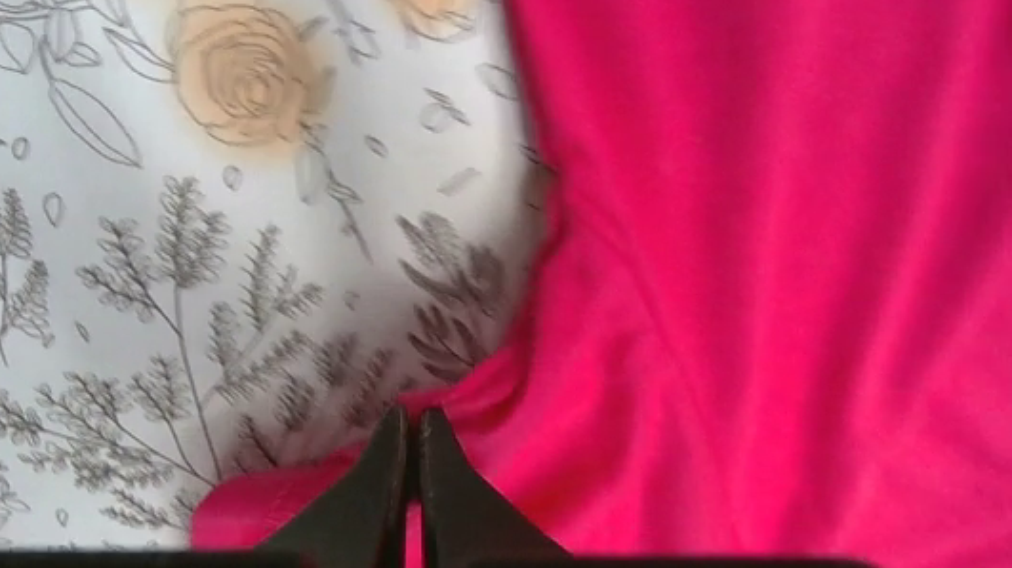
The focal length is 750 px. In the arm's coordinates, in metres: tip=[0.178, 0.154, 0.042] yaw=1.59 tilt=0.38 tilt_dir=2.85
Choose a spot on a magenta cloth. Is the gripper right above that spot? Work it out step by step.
Magenta cloth: pixel (767, 353)
Spot straight below the gripper: (400, 341)
Offset right in the image: about 0.090 m
Offset up in the image: about -0.007 m
Image right, in the arm's axes = (cos(yaw), sin(yaw)) = (cos(1.59), sin(1.59)) = (-0.019, 1.000)
Image up, in the arm's axes = (-sin(yaw), cos(yaw)) = (-1.000, -0.019)
Move = offset right * image right + offset up * image up = 0.090 * (-0.019, 1.000) + (-0.007) * (-1.000, -0.019) = (0.005, 0.090) m
Target = tip + move = (0.178, 0.154) + (0.005, 0.090) = (0.183, 0.244) m
Distance to move = sqrt(0.005^2 + 0.090^2) = 0.090 m
Lined up (within 0.02 m)? 0.090 >= 0.02, so no
